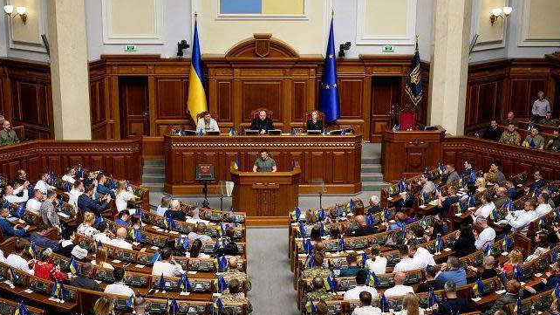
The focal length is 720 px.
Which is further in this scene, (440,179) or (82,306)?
(440,179)

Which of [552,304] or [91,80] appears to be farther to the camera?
[91,80]

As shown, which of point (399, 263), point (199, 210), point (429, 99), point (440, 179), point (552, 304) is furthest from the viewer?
point (429, 99)

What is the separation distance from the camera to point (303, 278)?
11033 mm

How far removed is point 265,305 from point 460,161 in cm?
816

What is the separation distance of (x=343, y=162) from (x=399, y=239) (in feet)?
16.6

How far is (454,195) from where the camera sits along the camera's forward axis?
14.3 meters

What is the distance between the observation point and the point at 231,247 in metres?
11.8

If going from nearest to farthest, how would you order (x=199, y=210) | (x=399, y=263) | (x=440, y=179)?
1. (x=399, y=263)
2. (x=199, y=210)
3. (x=440, y=179)

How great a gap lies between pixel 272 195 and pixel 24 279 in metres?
6.20

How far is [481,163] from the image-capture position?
58.6 ft

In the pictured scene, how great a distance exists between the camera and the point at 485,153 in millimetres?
17727

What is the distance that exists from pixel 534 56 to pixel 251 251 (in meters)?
11.0

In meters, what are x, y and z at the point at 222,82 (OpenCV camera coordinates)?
(-1.54, -2.01, 19.27)

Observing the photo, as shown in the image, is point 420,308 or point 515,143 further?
point 515,143

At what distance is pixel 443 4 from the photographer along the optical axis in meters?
18.4

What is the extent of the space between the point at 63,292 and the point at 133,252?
159 cm

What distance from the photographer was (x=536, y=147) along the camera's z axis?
17.0 m

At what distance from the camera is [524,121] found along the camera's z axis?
19414mm

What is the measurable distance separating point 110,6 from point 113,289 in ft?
35.2

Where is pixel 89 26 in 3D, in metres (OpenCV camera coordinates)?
(-5.01, -3.44, 18.72)

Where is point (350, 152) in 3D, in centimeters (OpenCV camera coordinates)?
(166, -13, 1712)

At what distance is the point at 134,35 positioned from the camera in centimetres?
1912
